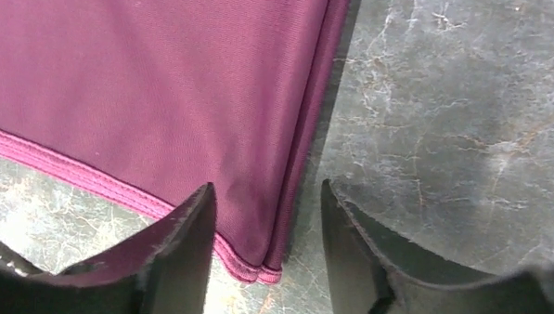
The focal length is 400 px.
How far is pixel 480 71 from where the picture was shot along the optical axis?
129mm

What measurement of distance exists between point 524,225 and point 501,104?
0.040 metres

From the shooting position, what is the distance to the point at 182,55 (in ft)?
0.545

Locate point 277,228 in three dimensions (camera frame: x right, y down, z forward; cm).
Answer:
(0.0, 2.8, 15.9)

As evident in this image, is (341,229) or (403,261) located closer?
(403,261)

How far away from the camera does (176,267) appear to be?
0.089 meters

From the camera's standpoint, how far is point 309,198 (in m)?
0.158

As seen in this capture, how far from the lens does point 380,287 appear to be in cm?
7.1

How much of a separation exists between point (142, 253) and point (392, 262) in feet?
0.168

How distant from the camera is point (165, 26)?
6.57 inches

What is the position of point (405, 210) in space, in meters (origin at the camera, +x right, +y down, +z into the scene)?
(0.046, 0.019, 0.145)

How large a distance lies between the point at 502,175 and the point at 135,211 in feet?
0.505

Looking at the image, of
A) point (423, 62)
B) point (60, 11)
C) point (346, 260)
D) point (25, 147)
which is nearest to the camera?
point (346, 260)

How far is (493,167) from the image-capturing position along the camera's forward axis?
13.3 centimetres

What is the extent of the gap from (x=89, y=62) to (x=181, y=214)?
0.368 feet

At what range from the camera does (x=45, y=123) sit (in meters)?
0.202

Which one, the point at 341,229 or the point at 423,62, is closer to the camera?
the point at 341,229

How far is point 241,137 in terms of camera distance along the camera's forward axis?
0.160 m

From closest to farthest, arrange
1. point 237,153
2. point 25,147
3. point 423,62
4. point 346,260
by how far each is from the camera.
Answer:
point 346,260, point 423,62, point 237,153, point 25,147

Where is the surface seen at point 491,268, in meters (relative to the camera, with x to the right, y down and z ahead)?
(0.073, 0.038, 0.138)

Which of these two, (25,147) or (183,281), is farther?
(25,147)

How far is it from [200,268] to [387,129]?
0.258ft

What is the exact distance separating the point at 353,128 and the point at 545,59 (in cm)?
6.3
